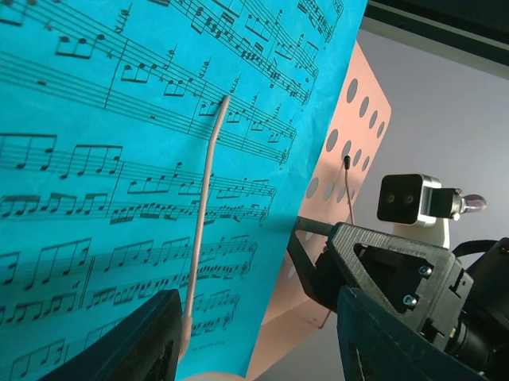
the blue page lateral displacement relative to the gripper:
5cm to the left
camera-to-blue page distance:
10cm
